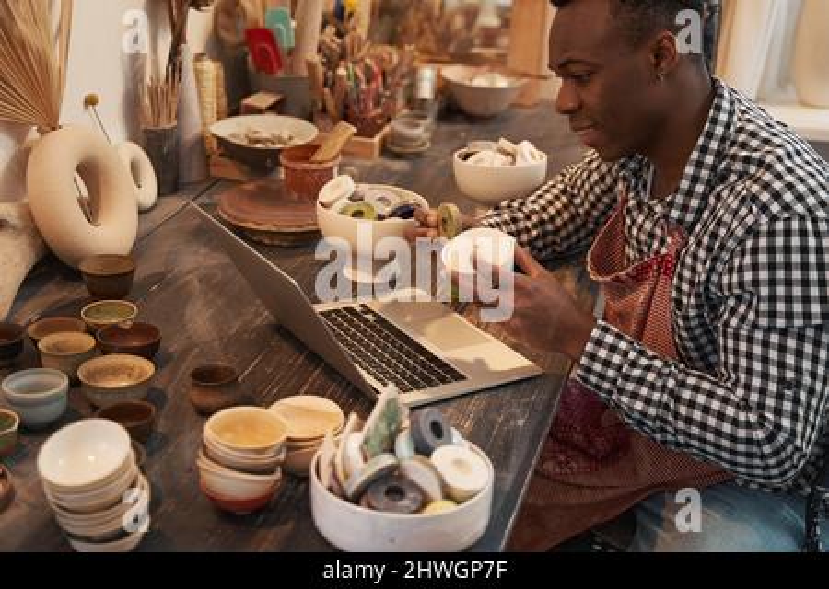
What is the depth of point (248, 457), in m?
0.858
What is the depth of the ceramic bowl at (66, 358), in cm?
107.6
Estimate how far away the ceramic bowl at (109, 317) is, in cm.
117.3
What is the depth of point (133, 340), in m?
1.118
